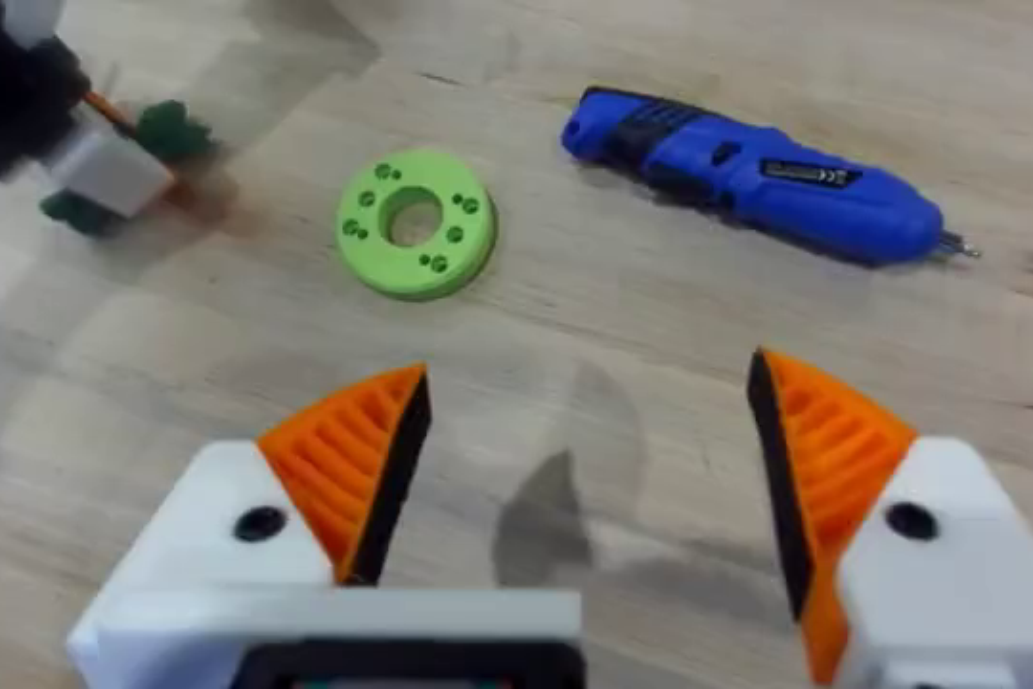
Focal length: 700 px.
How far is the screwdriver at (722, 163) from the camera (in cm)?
38.8
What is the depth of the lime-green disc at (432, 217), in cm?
39.7
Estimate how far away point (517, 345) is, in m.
0.40
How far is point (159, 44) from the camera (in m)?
0.47
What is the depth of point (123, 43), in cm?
47.2
